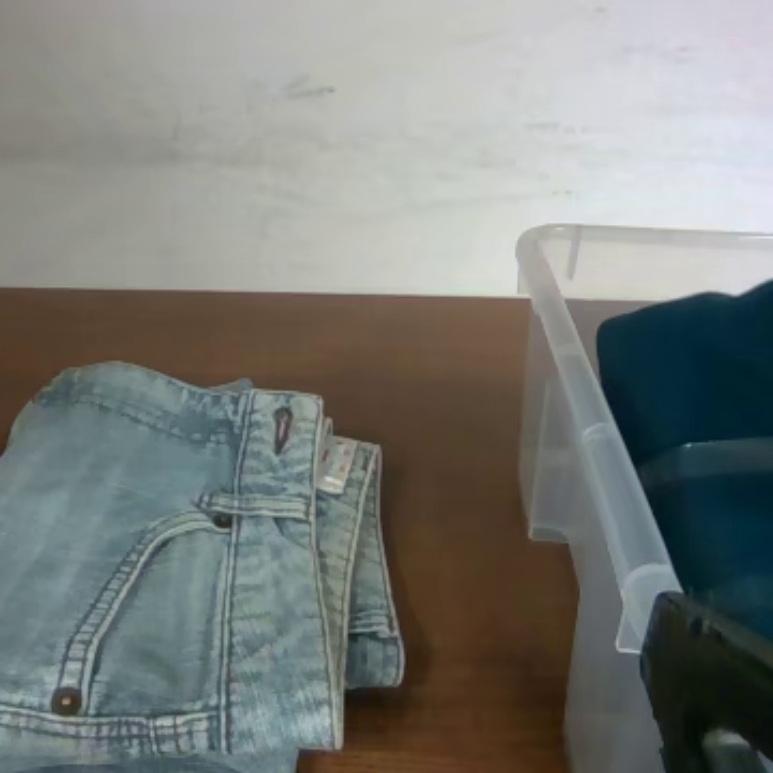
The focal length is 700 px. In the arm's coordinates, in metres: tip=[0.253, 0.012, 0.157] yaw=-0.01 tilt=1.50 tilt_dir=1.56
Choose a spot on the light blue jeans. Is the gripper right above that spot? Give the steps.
Light blue jeans: pixel (149, 561)
Spot straight below the gripper: below the image
Offset right in the image ≈ -0.068 m
Offset up in the image ≈ 0.154 m
Image right, in the arm's axes = (cos(yaw), sin(yaw)) = (cos(-0.01), sin(-0.01)) = (1.000, -0.010)
Image up, in the arm's axes = (-sin(yaw), cos(yaw)) = (0.010, 1.000)
Move = offset right × image right + offset up × image up = -0.068 × (1.000, -0.010) + 0.154 × (0.010, 1.000) = (-0.066, 0.155) m
Target = tip + move = (0.253, 0.012) + (-0.066, 0.155) = (0.187, 0.167) m
Distance to move = √((-0.066)² + 0.155²) = 0.168 m
Lined up (within 0.02 m)? 0.168 ≥ 0.02, so no
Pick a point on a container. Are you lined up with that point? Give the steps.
Container: pixel (598, 269)
Spot straight below the gripper: below the image
Offset right in the image ≈ 0.148 m
Offset up in the image ≈ 0.275 m
Image right, in the arm's axes = (cos(yaw), sin(yaw)) = (cos(-0.01), sin(-0.01)) = (1.000, -0.010)
Image up, in the arm's axes = (-sin(yaw), cos(yaw)) = (0.010, 1.000)
Move = offset right × image right + offset up × image up = 0.148 × (1.000, -0.010) + 0.275 × (0.010, 1.000) = (0.151, 0.274) m
Target = tip + move = (0.253, 0.012) + (0.151, 0.274) = (0.404, 0.286) m
Distance to move = √(0.151² + 0.274²) = 0.313 m
Lined up (within 0.02 m)? 0.313 ≥ 0.02, so no
